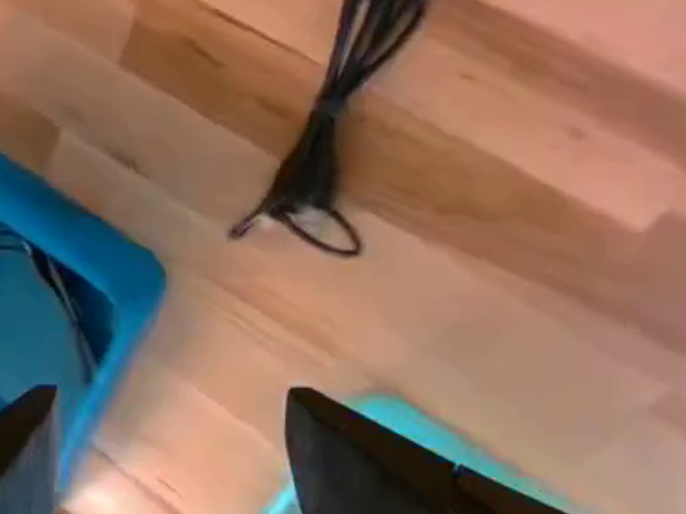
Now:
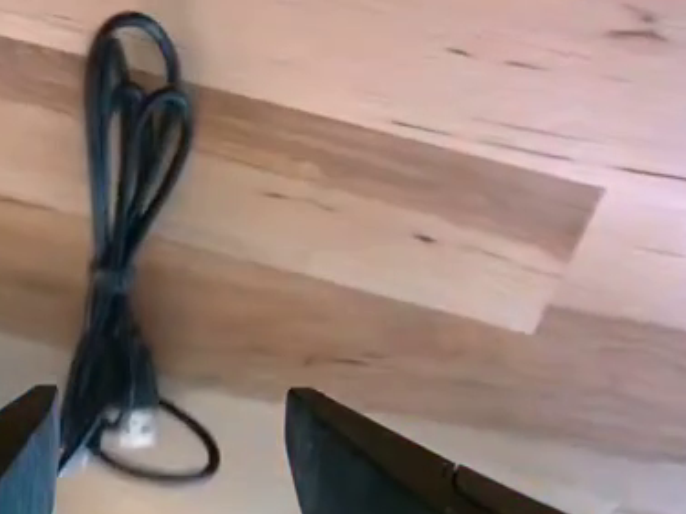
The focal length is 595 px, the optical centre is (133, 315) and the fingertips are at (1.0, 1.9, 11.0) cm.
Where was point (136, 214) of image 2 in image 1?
[362, 65]
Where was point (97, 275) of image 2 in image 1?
[319, 104]
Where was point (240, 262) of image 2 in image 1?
[422, 122]
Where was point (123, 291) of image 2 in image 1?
[334, 116]
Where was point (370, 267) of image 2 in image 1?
[523, 148]
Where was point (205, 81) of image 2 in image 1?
out of view
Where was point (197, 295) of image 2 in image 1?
[382, 138]
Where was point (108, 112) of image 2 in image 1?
out of view
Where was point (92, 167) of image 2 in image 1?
[340, 28]
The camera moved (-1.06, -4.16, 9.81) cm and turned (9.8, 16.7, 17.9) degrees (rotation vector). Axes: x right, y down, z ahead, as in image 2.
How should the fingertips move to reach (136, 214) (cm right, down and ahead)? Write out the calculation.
In image 1: (362, 65)
Lens distortion: too large to triangulate
Depth by eye ≈ 17.1 cm
Right of the camera = (x - centre x) · depth / focal length = (136 - 133) · 17.1 / 595 = 0.1 cm
Down from the camera = (y - centre y) · depth / focal length = (214 - 315) · 17.1 / 595 = -2.9 cm
From the fingertips = (right, down, depth) - fingertips = (0.1, -2.9, 17.1) - (1.0, 1.9, 11.0) = (-0.9, -4.8, 6.1) cm
If I closed now, would that point be between the fingertips? no
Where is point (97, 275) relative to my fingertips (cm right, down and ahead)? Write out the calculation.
In image 1: (319, 104)
Lens distortion: small
With the camera's turn undone = (319, 104) rotated by (-9.8, -16.7, -17.9) degrees = (86, 200)
Shift in y = 200 - 275 = -75 px
Pixels from centre = 200 - 315 = -115 px
Depth = (focal length · move down - pixels from centre · move ahead) / shift = (595 · (-4.16) - (-115) · 9.81) / (-75) = (-2475.2 - (-1128.15)) / (-75) = -1347.05 / (-75) = 18.0 cm
Right of the camera = (x - centre x) · depth / focal length = (97 - 133) · 18.0 / 595 = -1.1 cm
Down from the camera = (y - centre y) · depth / focal length = (275 - 315) · 18.0 / 595 = -1.2 cm
From the fingertips = (right, down, depth) - fingertips = (-1.1, -1.2, 18.0) - (1.0, 1.9, 11.0) = (-2.1, -3.1, 7.0) cm
If I closed now, would that point be between the fingertips? no
